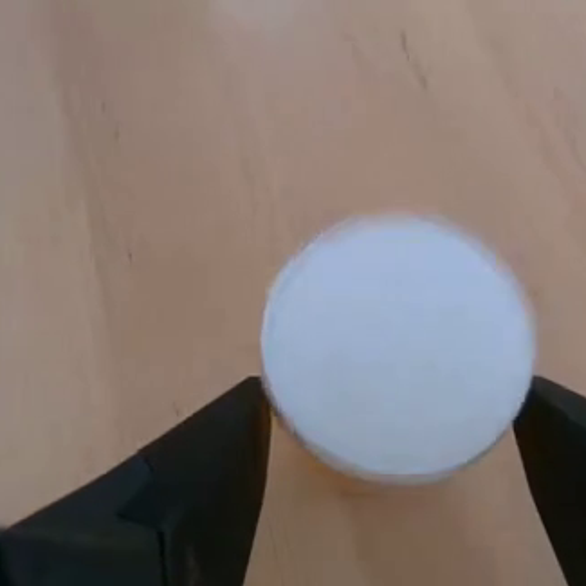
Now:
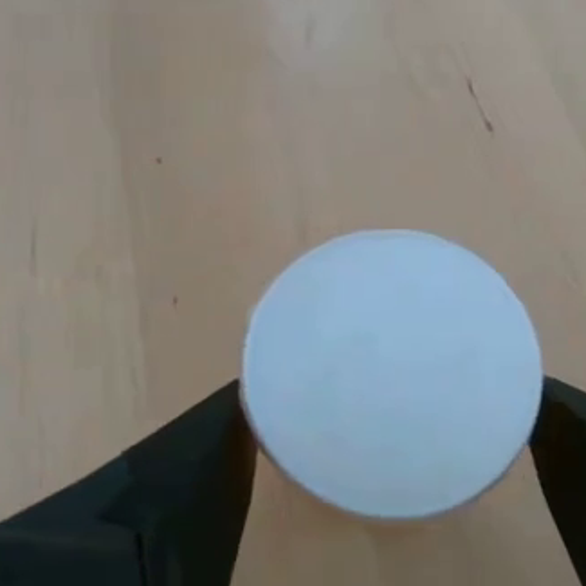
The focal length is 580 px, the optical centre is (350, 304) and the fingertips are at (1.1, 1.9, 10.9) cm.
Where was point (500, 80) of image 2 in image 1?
[439, 51]
